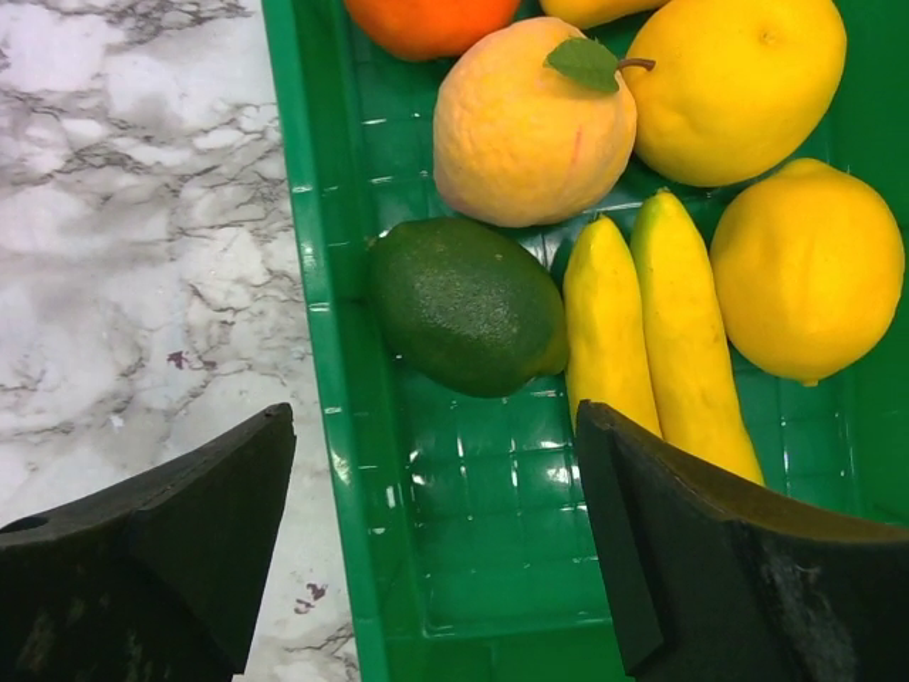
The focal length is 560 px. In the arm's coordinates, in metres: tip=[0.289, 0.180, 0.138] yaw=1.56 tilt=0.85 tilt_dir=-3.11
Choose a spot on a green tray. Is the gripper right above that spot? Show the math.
Green tray: at (320, 284)
Where the gripper would land: (454, 390)
Error right in the picture ≈ -0.047 m
Error up in the picture ≈ 0.041 m
Picture right, in the arm's axes = (cos(yaw), sin(yaw)) = (cos(1.56), sin(1.56)) = (0.011, 1.000)
Picture up, in the arm's axes = (-sin(yaw), cos(yaw)) = (-1.000, 0.011)
Move = error right * picture right + error up * picture up = -0.047 * (0.011, 1.000) + 0.041 * (-1.000, 0.011) = (-0.042, -0.047) m
Goal = tip + move = (0.289, 0.180) + (-0.042, -0.047) = (0.247, 0.133) m
Length of the move = sqrt((-0.042)^2 + (-0.047)^2) = 0.063 m
Lined up (within 0.02 m)? 0.063 >= 0.02, so no
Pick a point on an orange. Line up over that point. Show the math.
Orange: at (426, 22)
Where the gripper would land: (454, 390)
Error right in the picture ≈ -0.006 m
Error up in the picture ≈ 0.137 m
Picture right, in the arm's axes = (cos(yaw), sin(yaw)) = (cos(1.56), sin(1.56)) = (0.011, 1.000)
Picture up, in the arm's axes = (-sin(yaw), cos(yaw)) = (-1.000, 0.011)
Move = error right * picture right + error up * picture up = -0.006 * (0.011, 1.000) + 0.137 * (-1.000, 0.011) = (-0.137, -0.004) m
Goal = tip + move = (0.289, 0.180) + (-0.137, -0.004) = (0.152, 0.176) m
Length of the move = sqrt((-0.137)^2 + (-0.004)^2) = 0.137 m
Lined up to begin with (within 0.02 m)? 0.137 >= 0.02, so no
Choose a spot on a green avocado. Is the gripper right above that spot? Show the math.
Green avocado: at (466, 303)
Where the gripper would land: (454, 390)
Error right in the picture ≈ 0.007 m
Error up in the picture ≈ 0.033 m
Picture right, in the arm's axes = (cos(yaw), sin(yaw)) = (cos(1.56), sin(1.56)) = (0.011, 1.000)
Picture up, in the arm's axes = (-sin(yaw), cos(yaw)) = (-1.000, 0.011)
Move = error right * picture right + error up * picture up = 0.007 * (0.011, 1.000) + 0.033 * (-1.000, 0.011) = (-0.033, 0.007) m
Goal = tip + move = (0.289, 0.180) + (-0.033, 0.007) = (0.256, 0.187) m
Length of the move = sqrt((-0.033)^2 + 0.007^2) = 0.034 m
Lined up (within 0.02 m)? 0.034 >= 0.02, so no
